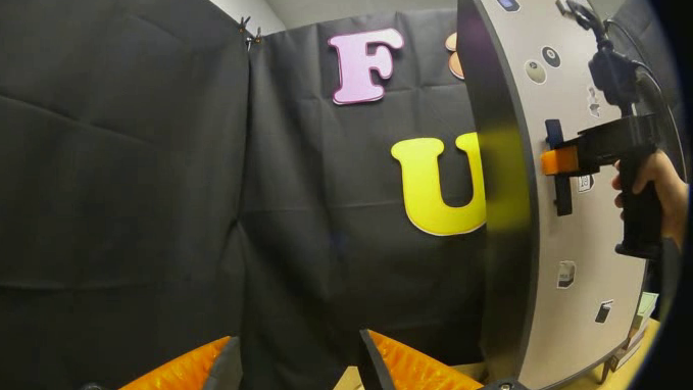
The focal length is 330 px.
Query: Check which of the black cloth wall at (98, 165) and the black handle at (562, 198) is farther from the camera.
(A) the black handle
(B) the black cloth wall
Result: B
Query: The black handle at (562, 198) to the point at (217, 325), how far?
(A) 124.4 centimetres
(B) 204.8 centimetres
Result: A
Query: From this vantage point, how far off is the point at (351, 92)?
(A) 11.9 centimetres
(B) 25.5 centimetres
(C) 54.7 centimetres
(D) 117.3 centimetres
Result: D
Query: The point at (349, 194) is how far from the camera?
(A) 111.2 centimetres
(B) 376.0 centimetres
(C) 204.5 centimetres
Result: A
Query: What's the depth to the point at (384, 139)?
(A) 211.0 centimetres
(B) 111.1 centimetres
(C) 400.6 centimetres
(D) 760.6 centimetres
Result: B
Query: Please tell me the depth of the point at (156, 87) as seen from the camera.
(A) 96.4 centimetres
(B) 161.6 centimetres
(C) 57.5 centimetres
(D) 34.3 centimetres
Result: A
